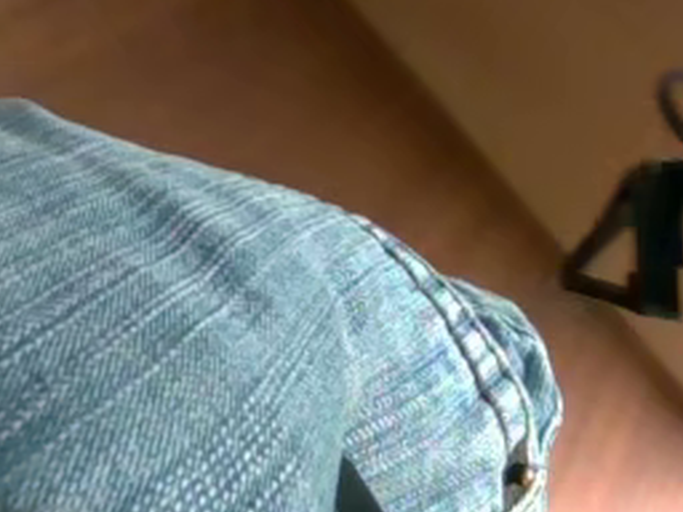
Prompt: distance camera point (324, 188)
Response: Estimated at 74.1 cm.

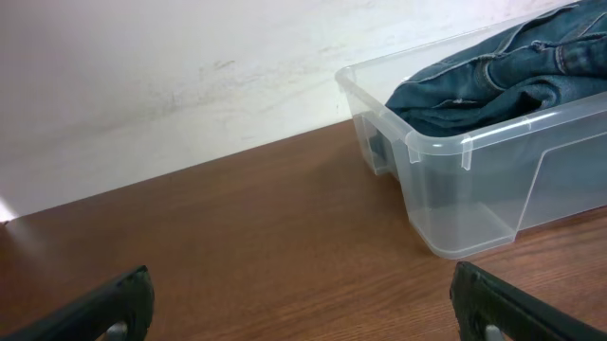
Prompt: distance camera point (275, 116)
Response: Estimated at 60.7 cm.

